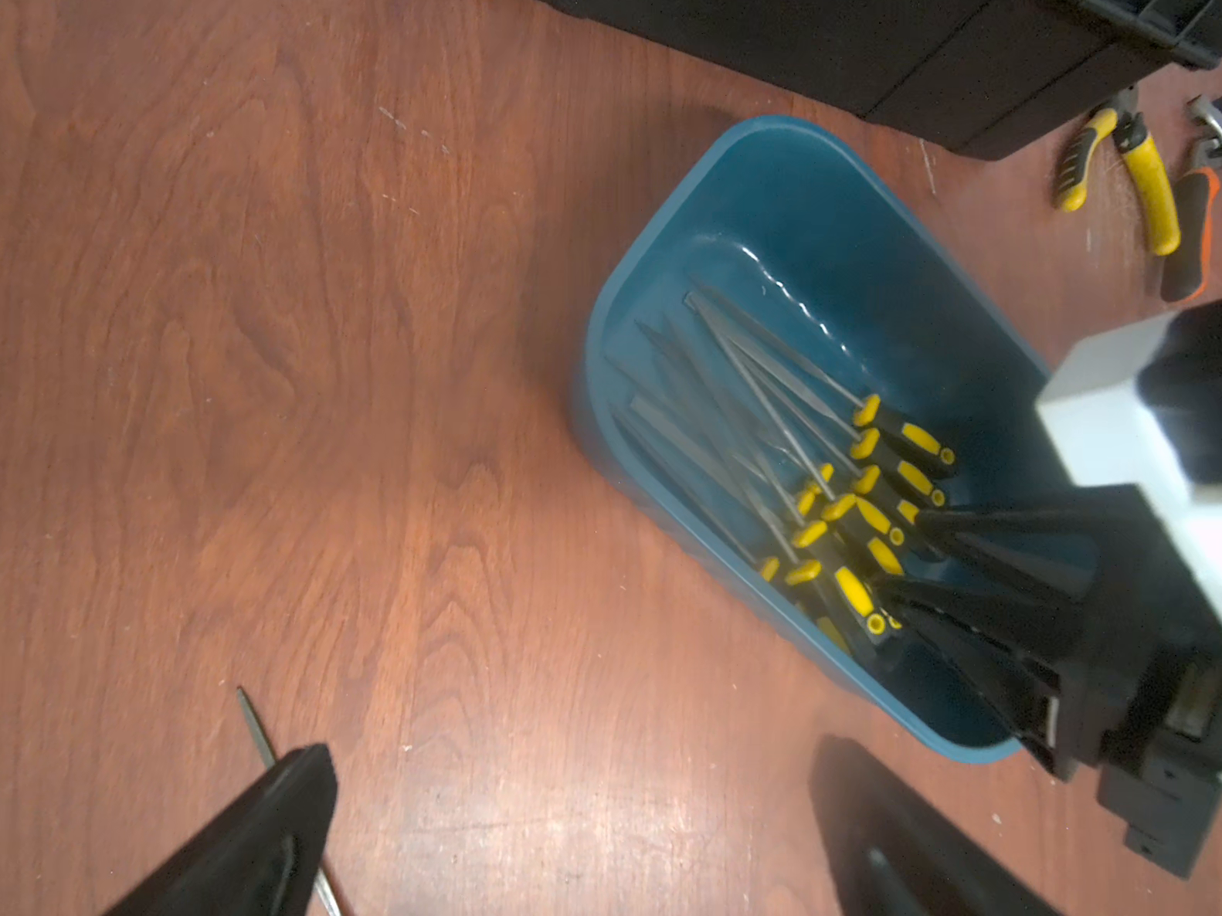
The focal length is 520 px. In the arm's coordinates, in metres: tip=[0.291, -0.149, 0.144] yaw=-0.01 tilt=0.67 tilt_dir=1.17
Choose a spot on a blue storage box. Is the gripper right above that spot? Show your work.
Blue storage box: pixel (782, 222)
Where the gripper would land: (491, 631)
Gap right in the picture ≈ 0.132 m
Gap up in the picture ≈ 0.178 m
Picture right, in the arm's axes = (cos(yaw), sin(yaw)) = (cos(-0.01), sin(-0.01)) = (1.000, -0.010)
Picture up, in the arm's axes = (-sin(yaw), cos(yaw)) = (0.010, 1.000)
Move = gap right · picture right + gap up · picture up = 0.132 · (1.000, -0.010) + 0.178 · (0.010, 1.000) = (0.134, 0.177) m
Goal = tip + move = (0.291, -0.149) + (0.134, 0.177) = (0.425, 0.028) m
Length of the move = √(0.134² + 0.177²) = 0.222 m
Lined up (within 0.02 m)? 0.222 ≥ 0.02, so no
